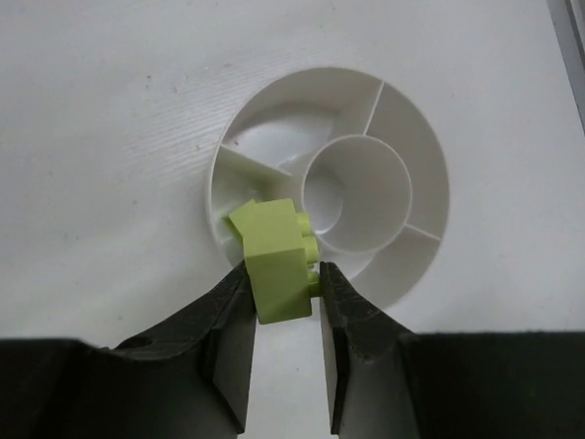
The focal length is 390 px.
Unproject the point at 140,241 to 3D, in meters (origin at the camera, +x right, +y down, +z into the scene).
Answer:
(-0.109, 0.016, 0.280)

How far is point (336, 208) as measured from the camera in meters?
0.291

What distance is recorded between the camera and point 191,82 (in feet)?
0.939

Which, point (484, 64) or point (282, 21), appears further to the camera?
point (484, 64)

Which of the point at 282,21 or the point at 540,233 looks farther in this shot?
the point at 540,233

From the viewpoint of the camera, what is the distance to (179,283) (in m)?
0.287

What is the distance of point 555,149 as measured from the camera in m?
0.378

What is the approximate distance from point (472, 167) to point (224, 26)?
0.245m

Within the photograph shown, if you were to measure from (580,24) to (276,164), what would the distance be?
1.227 ft

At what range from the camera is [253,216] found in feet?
0.466

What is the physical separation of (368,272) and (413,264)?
0.044 meters

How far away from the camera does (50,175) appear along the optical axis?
0.866 feet

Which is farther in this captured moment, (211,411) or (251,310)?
(251,310)

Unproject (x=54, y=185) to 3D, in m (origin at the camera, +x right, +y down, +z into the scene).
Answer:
(-0.161, -0.023, 0.265)

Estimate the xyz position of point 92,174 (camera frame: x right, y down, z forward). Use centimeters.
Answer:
(-13.9, -3.1, 27.0)

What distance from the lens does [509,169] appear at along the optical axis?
36.3 centimetres

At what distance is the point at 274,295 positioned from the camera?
0.134m

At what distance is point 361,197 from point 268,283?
0.142 m

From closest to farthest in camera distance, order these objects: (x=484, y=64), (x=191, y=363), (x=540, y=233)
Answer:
(x=191, y=363) → (x=484, y=64) → (x=540, y=233)

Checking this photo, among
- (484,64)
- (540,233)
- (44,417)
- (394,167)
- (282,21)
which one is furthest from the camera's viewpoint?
(540,233)

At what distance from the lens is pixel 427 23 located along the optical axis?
336 mm

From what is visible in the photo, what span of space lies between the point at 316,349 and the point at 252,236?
0.212 metres

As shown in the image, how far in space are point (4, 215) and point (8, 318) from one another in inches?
2.70
